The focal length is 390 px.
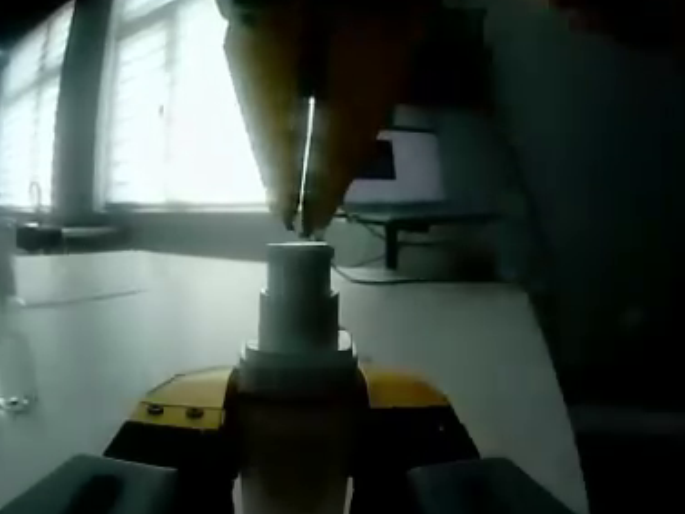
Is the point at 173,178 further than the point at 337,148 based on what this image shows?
Yes

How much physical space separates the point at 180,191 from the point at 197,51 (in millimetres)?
714

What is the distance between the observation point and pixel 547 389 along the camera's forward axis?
0.729 ft

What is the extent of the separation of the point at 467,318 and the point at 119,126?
2.174 m

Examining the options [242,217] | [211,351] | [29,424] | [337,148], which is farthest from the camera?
[242,217]

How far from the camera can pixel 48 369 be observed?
0.223 m

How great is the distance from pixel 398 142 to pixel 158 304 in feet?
2.505

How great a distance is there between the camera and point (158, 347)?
0.315 meters

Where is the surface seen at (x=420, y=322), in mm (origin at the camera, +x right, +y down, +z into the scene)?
(89, 74, 422)

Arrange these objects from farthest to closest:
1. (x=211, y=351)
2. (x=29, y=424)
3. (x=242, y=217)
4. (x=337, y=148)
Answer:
(x=242, y=217) → (x=211, y=351) → (x=29, y=424) → (x=337, y=148)

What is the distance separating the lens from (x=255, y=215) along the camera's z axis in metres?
1.533

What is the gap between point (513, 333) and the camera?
0.351 metres

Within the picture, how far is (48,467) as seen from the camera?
118mm

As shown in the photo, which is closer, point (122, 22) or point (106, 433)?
point (106, 433)

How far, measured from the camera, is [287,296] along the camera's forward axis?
91 mm

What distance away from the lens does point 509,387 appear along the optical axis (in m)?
0.234

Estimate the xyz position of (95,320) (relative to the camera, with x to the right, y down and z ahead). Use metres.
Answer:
(-0.283, 0.084, 0.379)

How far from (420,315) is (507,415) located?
256 mm

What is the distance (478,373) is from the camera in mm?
267

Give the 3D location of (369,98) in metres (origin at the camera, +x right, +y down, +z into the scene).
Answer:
(0.007, -0.036, 0.083)

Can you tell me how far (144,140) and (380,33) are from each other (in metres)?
2.064

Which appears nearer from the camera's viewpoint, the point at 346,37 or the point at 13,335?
the point at 346,37

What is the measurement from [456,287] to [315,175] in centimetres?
57.2
